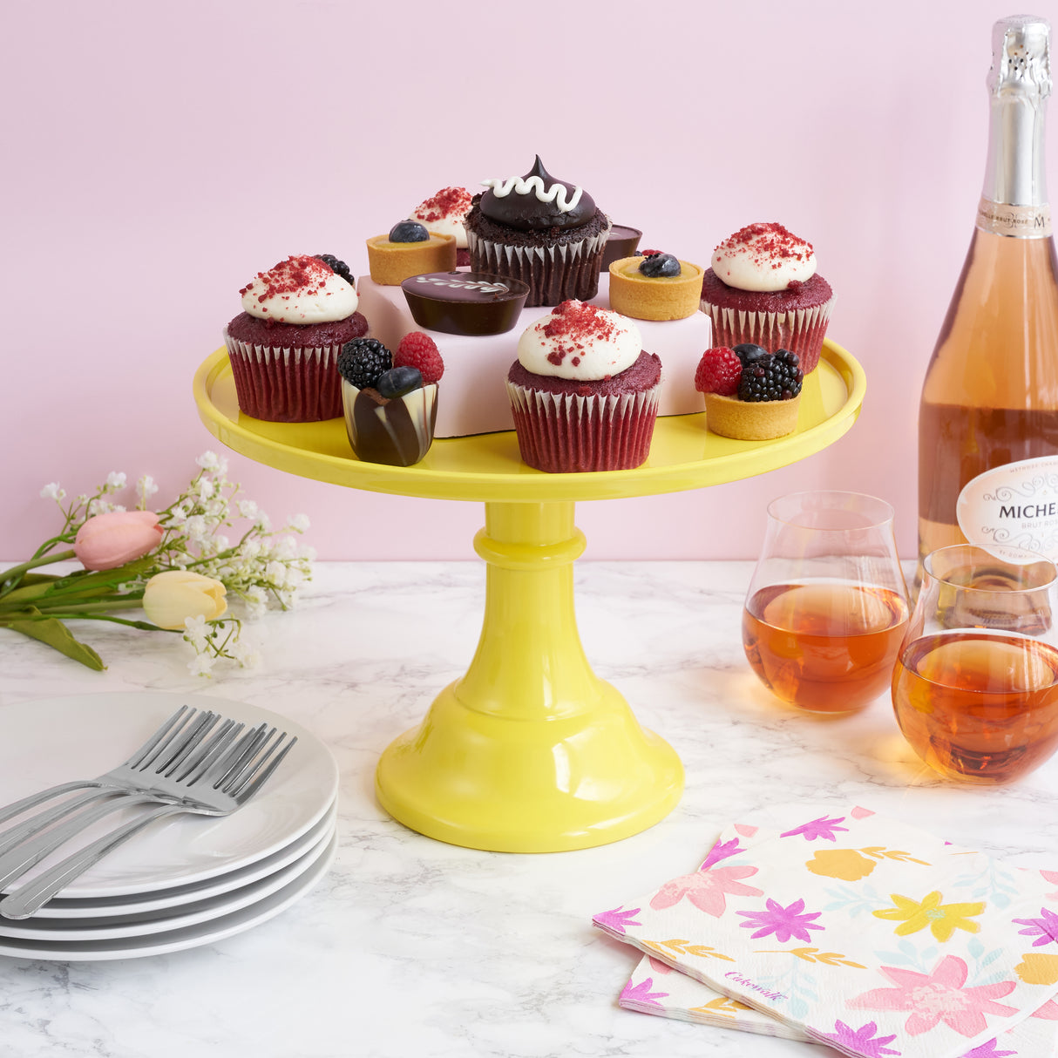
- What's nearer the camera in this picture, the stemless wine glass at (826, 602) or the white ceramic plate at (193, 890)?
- The white ceramic plate
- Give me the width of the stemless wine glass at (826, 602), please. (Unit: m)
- 0.080 m
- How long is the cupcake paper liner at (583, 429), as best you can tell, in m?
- 0.056 m
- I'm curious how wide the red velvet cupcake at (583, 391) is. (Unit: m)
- 0.067 m
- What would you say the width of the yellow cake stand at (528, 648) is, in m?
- 0.280 m
